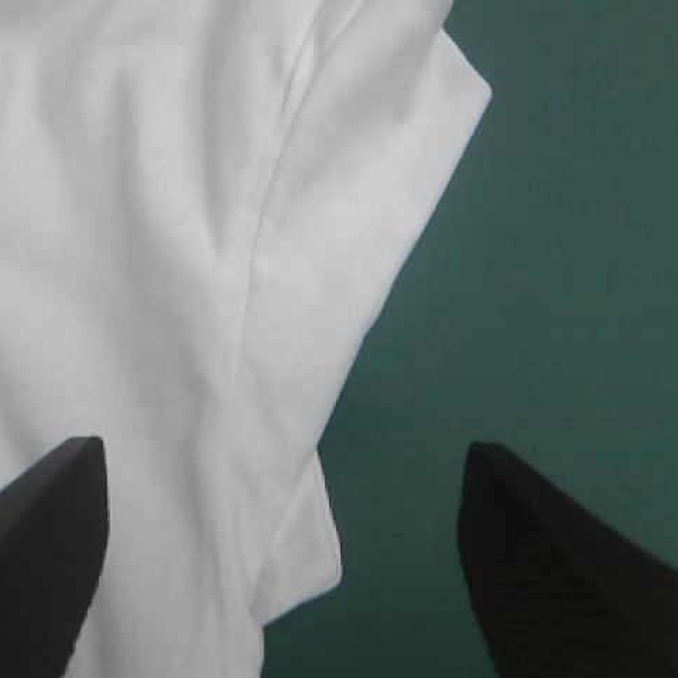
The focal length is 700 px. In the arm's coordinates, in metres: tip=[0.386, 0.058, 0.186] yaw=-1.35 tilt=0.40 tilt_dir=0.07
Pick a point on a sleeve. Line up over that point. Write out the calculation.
Sleeve: at (394, 99)
Where the gripper would land: (260, 417)
Offset right in the image: about 0.044 m
Offset up in the image: about 0.107 m
Image right, in the arm's axes = (cos(yaw), sin(yaw)) = (cos(-1.35), sin(-1.35)) = (0.219, -0.976)
Image up, in the arm's axes = (-sin(yaw), cos(yaw)) = (0.976, 0.219)
Move = offset right * image right + offset up * image up = 0.044 * (0.219, -0.976) + 0.107 * (0.976, 0.219) = (0.114, -0.020) m
Target = tip + move = (0.386, 0.058) + (0.114, -0.020) = (0.500, 0.038) m
Length of the move = sqrt(0.114^2 + (-0.020)^2) = 0.116 m
Lined up before the move (within 0.02 m)? 0.116 >= 0.02, so no
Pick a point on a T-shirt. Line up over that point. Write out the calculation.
T-shirt: at (127, 222)
Where the gripper would land: (260, 417)
Offset right in the image: about -0.044 m
Offset up in the image: about 0.061 m
Image right, in the arm's axes = (cos(yaw), sin(yaw)) = (cos(-1.35), sin(-1.35)) = (0.219, -0.976)
Image up, in the arm's axes = (-sin(yaw), cos(yaw)) = (0.976, 0.219)
Move = offset right * image right + offset up * image up = -0.044 * (0.219, -0.976) + 0.061 * (0.976, 0.219) = (0.050, 0.056) m
Target = tip + move = (0.386, 0.058) + (0.050, 0.056) = (0.436, 0.114) m
Length of the move = sqrt(0.050^2 + 0.056^2) = 0.075 m
Lined up before the move (within 0.02 m)? 0.075 >= 0.02, so no
